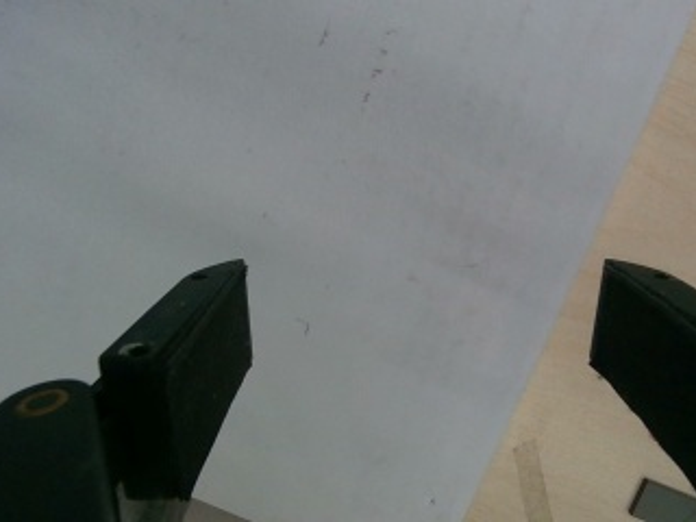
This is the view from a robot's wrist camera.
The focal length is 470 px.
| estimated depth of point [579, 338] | 225 mm |
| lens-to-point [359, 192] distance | 211 mm |
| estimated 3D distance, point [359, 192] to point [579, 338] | 129 mm |
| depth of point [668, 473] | 227 mm |
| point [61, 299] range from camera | 230 mm |
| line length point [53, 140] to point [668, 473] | 338 mm |
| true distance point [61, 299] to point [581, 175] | 245 mm |
